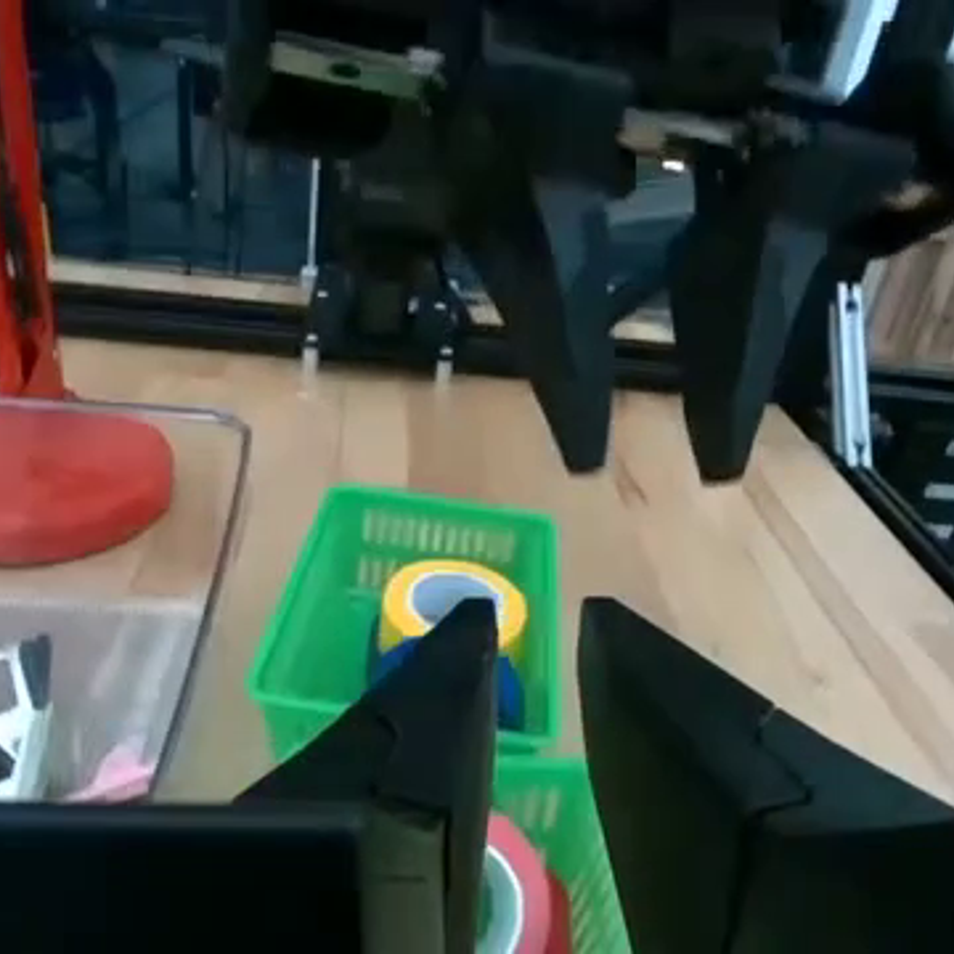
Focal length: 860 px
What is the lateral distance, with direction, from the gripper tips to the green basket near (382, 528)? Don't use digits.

five centimetres to the left

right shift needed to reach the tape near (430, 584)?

no

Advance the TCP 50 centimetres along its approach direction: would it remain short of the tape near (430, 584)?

no

